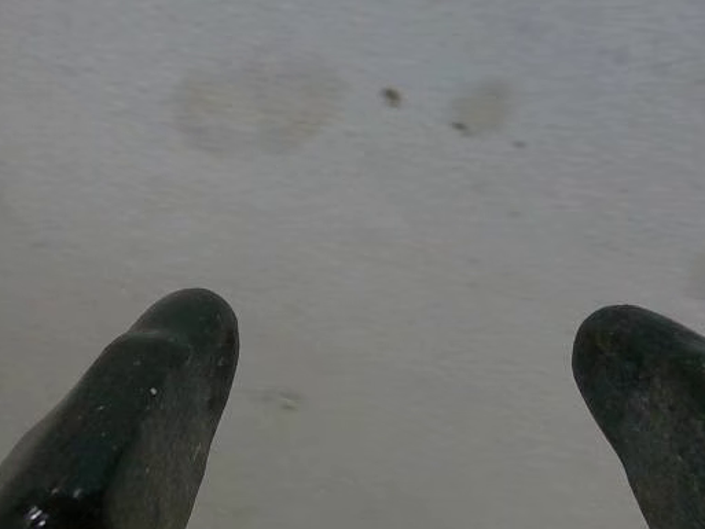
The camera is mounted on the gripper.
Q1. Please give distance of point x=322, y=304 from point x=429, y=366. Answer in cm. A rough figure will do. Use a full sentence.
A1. The estimated distance from point x=429, y=366 to point x=322, y=304 is 7 cm.

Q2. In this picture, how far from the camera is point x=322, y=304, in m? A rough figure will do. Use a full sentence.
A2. Looking through the camera, point x=322, y=304 is about 0.30 m away.

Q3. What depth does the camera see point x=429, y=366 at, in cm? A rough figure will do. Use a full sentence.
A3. In this image, the depth of point x=429, y=366 is roughly 30 cm.

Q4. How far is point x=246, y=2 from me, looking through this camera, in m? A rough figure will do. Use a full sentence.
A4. From where the picture was taken, point x=246, y=2 is about 0.24 m away.

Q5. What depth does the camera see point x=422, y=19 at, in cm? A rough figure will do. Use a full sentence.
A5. In this image, the depth of point x=422, y=19 is roughly 23 cm.

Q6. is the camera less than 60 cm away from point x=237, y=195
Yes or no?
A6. yes

